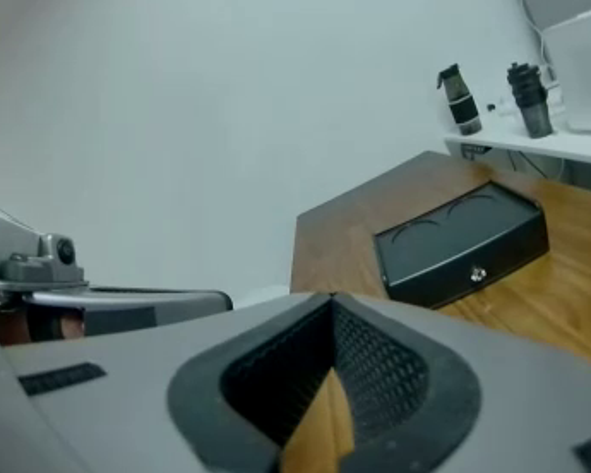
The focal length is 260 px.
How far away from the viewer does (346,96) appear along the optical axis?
32.51 inches

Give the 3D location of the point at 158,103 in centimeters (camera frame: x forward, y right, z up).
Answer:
(87.1, -54.9, 48.1)

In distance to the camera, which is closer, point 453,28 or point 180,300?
point 180,300

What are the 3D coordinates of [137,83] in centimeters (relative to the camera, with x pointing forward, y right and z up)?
(84.0, -64.8, 56.1)

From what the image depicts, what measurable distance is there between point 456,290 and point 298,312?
31.0 cm

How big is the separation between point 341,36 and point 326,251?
0.750m

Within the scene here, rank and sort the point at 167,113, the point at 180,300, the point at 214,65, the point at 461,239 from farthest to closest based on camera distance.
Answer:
the point at 167,113 > the point at 214,65 > the point at 461,239 > the point at 180,300

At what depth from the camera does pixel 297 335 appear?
92mm

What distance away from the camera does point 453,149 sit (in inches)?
34.10

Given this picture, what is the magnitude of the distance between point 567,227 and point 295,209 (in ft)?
2.803

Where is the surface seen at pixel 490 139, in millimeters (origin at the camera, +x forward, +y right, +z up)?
(604, 585, 265)

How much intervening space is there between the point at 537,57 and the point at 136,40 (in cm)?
175.0

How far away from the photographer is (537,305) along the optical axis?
240 mm

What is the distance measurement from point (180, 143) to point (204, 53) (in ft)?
1.149

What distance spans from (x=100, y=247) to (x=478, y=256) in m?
1.455

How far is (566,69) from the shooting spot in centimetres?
28.2

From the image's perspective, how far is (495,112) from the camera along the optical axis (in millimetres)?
747

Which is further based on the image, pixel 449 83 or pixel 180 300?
pixel 449 83

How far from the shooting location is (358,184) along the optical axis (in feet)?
3.154

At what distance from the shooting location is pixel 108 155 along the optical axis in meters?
0.966

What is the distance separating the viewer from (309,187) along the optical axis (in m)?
0.975

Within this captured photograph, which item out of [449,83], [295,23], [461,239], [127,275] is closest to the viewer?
[461,239]

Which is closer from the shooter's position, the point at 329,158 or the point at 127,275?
the point at 329,158
